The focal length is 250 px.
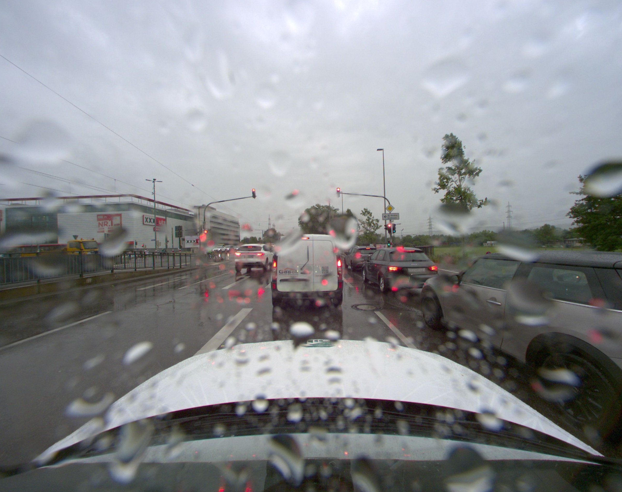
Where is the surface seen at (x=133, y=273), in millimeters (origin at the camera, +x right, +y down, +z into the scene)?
(-8337, 1280, 11880)

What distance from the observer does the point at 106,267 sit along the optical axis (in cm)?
1042

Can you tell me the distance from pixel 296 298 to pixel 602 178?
41714mm

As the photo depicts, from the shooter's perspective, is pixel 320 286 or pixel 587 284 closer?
pixel 587 284

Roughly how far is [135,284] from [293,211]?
8.55m

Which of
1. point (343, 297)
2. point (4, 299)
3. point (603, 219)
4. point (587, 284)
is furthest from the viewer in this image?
point (603, 219)

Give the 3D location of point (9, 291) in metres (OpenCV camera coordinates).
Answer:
(-8.30, 1.24, 6.94)

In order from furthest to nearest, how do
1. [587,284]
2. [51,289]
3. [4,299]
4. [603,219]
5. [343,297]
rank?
[603,219]
[51,289]
[4,299]
[343,297]
[587,284]

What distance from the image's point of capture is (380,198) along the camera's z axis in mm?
23027

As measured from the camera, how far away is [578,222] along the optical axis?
30.6 m

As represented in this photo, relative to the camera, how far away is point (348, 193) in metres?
23.4

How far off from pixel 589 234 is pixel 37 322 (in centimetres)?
4753

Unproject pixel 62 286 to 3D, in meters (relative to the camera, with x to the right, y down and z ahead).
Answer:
(-8.29, 1.34, 8.41)

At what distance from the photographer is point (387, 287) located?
7.48 meters

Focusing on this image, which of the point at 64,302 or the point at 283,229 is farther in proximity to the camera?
the point at 64,302

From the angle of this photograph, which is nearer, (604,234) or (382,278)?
(382,278)

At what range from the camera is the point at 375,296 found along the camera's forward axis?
292 inches

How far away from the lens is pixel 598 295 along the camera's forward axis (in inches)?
80.7

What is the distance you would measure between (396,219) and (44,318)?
891 inches

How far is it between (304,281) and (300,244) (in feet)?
2.81

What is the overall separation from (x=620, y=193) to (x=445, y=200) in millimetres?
30642

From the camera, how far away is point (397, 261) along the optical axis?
7.38 metres

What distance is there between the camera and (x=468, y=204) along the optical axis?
16125 millimetres
